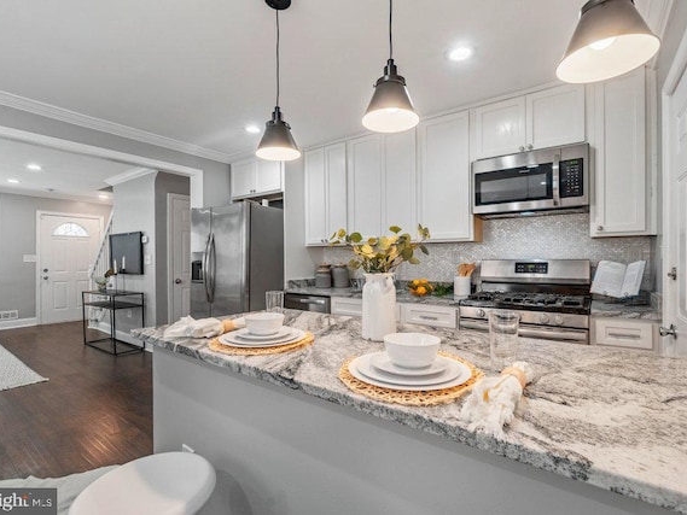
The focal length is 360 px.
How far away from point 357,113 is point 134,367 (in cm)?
376

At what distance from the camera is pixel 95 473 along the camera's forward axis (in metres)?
2.14

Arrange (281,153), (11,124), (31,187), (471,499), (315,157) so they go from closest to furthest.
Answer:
(471,499)
(281,153)
(11,124)
(315,157)
(31,187)

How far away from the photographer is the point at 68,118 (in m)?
3.25

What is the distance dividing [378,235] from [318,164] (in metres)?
1.17

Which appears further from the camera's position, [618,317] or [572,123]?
[572,123]

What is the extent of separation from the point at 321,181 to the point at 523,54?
228cm

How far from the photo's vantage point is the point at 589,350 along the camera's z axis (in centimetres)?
119

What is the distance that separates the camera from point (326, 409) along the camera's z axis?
3.45 ft

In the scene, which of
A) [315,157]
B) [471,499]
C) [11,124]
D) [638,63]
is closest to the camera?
[471,499]

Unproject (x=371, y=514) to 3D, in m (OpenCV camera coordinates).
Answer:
(0.07, 0.67, 0.93)

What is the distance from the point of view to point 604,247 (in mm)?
2634

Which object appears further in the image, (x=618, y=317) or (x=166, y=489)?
(x=618, y=317)

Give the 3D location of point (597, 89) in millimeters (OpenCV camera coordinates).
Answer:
(1775, -1173, 2406)

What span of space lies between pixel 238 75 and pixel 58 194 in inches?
255

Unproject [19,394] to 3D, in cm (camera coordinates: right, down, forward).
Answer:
(-297, 127, 342)

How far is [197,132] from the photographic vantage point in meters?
3.68

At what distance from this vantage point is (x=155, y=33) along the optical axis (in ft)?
6.92

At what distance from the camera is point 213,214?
157 inches

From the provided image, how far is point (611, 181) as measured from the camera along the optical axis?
238cm

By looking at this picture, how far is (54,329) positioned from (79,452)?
532 cm

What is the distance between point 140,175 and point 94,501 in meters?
5.23
